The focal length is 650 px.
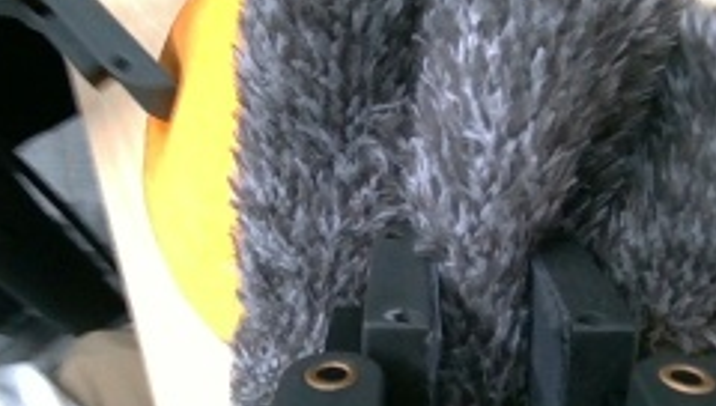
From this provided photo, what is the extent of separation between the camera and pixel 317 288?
0.314 ft

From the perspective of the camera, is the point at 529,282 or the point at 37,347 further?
the point at 37,347

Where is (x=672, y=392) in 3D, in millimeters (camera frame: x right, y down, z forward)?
(32, 19, 63)

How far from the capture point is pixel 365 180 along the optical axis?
0.301ft

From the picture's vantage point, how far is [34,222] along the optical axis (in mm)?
475

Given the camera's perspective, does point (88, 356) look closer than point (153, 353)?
No

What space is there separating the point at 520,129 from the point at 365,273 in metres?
0.031

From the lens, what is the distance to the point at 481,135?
0.262 feet

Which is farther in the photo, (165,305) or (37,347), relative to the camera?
(37,347)

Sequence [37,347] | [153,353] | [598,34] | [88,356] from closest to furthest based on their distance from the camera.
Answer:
[598,34] → [153,353] → [88,356] → [37,347]

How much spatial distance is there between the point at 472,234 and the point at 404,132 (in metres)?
0.018

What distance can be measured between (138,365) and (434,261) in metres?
0.296

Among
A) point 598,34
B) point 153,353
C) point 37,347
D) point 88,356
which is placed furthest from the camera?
point 37,347

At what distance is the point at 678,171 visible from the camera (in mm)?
85

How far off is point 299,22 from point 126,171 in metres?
0.235

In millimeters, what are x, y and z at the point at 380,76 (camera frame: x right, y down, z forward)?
(3, -17, 88)

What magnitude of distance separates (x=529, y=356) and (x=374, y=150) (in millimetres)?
35

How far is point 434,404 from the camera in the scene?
0.252ft

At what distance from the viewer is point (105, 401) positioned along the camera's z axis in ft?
1.103

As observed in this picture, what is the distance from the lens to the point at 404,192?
0.298ft

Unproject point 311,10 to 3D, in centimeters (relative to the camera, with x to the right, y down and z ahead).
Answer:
(-0.6, -2.5, 8.5)

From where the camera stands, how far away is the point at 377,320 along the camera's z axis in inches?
2.89

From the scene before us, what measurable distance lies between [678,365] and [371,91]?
5.1cm
